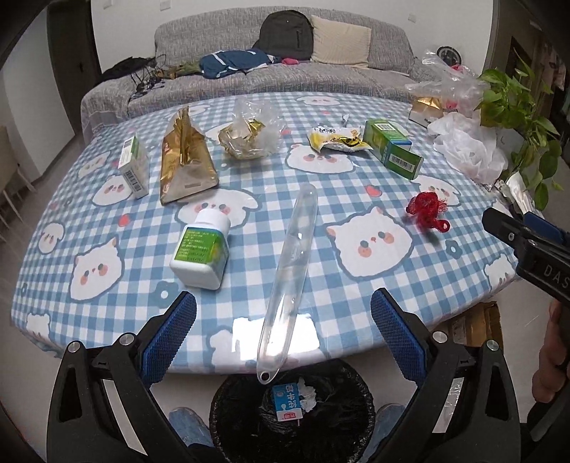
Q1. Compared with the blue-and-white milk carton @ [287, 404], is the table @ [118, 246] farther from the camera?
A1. No

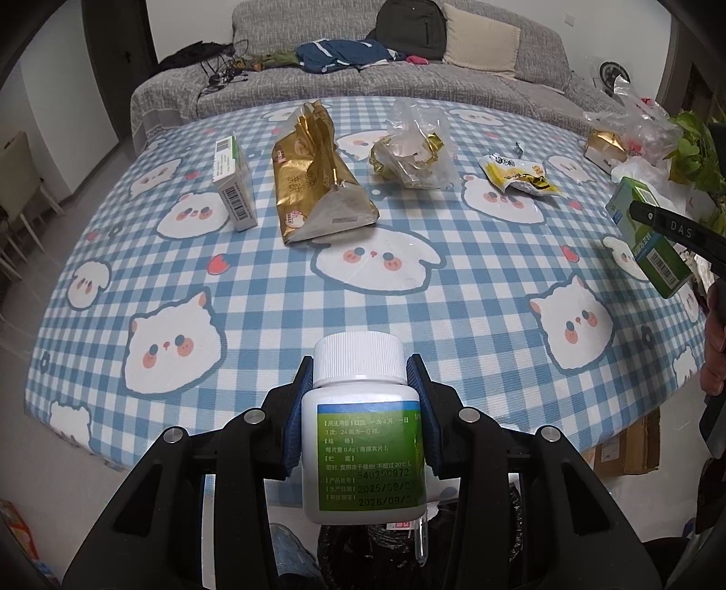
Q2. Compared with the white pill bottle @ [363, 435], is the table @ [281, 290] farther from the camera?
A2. Yes

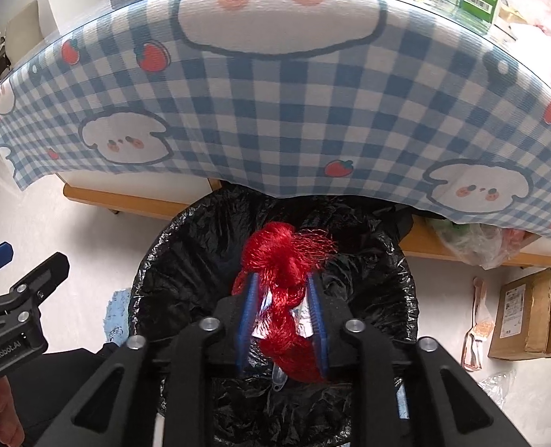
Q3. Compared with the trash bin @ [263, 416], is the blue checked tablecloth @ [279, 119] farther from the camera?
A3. No

